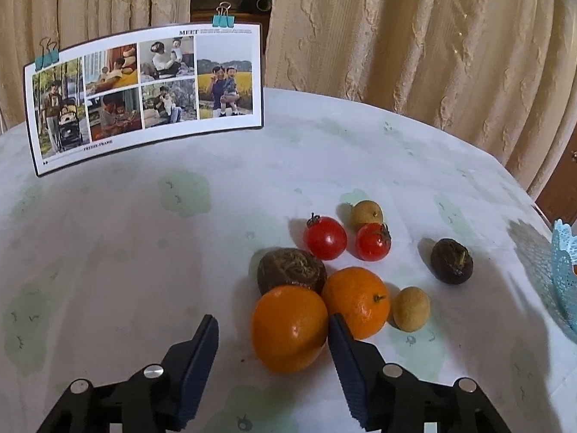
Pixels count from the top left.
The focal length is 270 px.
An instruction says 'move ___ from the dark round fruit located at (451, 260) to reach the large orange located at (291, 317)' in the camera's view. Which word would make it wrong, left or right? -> right
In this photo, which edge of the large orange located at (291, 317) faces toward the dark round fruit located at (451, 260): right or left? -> right
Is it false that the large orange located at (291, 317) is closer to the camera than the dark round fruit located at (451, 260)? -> no
